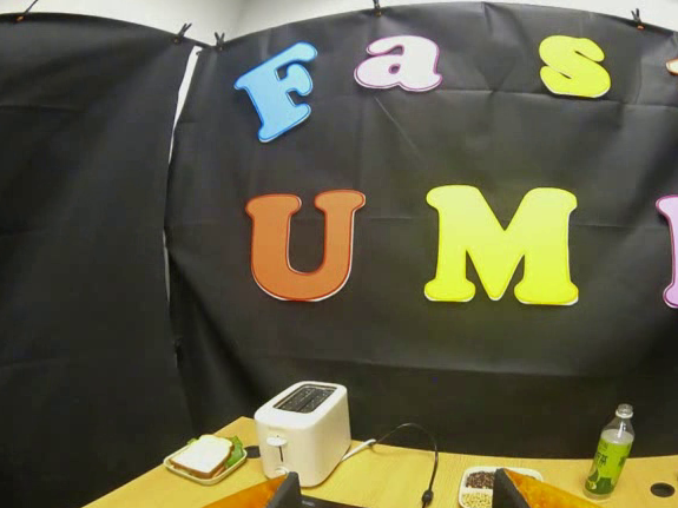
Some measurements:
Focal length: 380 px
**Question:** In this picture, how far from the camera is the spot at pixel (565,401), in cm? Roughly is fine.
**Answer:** 65 cm

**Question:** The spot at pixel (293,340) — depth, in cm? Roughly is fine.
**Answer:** 88 cm

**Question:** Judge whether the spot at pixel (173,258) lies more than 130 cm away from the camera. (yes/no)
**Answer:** no

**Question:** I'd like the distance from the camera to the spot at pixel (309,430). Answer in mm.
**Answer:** 547 mm

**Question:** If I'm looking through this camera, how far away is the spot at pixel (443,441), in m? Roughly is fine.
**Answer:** 0.74 m

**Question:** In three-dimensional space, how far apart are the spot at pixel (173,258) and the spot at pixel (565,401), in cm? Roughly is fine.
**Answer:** 109 cm

